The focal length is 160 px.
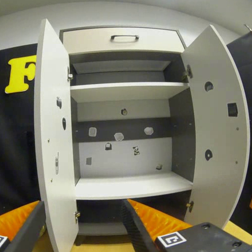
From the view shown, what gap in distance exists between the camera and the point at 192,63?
0.524 m

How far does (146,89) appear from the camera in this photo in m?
0.639

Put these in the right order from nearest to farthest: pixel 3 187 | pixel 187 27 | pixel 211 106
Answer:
pixel 211 106, pixel 3 187, pixel 187 27

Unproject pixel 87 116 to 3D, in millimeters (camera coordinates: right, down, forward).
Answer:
(-203, -53, 807)

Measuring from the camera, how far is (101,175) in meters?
0.807

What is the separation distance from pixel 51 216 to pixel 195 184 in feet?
1.738

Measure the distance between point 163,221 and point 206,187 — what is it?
48.8 cm

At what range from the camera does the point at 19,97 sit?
2.681 ft

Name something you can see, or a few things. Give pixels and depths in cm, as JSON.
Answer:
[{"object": "shoe cabinet", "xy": [125, 117], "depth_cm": 83.5}]

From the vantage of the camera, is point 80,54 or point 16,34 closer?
point 80,54

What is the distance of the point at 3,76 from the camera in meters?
0.790

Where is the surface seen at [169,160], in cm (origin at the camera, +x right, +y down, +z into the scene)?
(25.5, 21.5, 85.9)

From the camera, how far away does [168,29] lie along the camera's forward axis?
588 millimetres

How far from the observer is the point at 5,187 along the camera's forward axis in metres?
0.752

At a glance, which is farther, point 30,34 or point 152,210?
point 30,34

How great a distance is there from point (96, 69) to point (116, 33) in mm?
261

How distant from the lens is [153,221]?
0.102 metres

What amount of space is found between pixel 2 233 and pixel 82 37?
2.292ft
